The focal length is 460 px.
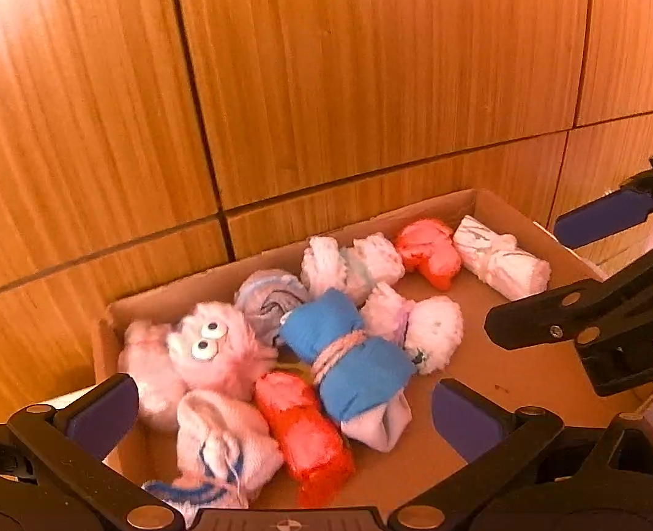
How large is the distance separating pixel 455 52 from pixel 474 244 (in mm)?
143

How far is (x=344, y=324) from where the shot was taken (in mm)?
261

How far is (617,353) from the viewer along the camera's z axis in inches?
4.32

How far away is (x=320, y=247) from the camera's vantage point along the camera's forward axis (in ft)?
1.004

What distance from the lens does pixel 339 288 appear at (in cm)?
30.6

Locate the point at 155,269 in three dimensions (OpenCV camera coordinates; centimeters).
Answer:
(-11.8, 0.2, 30.4)

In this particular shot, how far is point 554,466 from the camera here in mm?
80

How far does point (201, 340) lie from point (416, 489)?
0.153m

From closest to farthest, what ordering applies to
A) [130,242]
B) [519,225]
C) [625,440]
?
[625,440] → [130,242] → [519,225]

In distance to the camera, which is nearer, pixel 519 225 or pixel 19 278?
pixel 19 278

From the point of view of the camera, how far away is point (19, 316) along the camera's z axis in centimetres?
27.4

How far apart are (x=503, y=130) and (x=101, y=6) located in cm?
31.0

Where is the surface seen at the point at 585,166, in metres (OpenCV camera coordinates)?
(0.284, -0.108, 0.439)

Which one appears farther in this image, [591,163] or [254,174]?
[591,163]

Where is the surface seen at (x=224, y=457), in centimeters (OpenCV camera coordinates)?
(-4.8, 9.3, 20.6)

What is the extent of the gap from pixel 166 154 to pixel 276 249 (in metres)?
0.109

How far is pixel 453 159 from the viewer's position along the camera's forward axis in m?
0.356

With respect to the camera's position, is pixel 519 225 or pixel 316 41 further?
pixel 519 225

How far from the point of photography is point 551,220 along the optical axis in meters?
0.468

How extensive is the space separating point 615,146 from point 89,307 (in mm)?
553

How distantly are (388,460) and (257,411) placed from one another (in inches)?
3.14

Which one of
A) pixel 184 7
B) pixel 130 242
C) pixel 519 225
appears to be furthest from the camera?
pixel 519 225

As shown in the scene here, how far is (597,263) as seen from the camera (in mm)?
586
